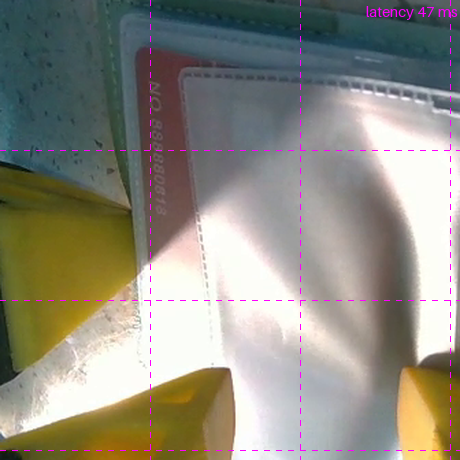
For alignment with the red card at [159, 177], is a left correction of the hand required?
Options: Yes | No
Yes
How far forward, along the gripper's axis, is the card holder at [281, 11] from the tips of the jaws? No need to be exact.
1 inch.
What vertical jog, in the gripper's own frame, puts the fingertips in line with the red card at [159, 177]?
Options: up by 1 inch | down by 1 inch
up by 1 inch
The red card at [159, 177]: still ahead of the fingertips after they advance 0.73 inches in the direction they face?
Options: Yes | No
Yes
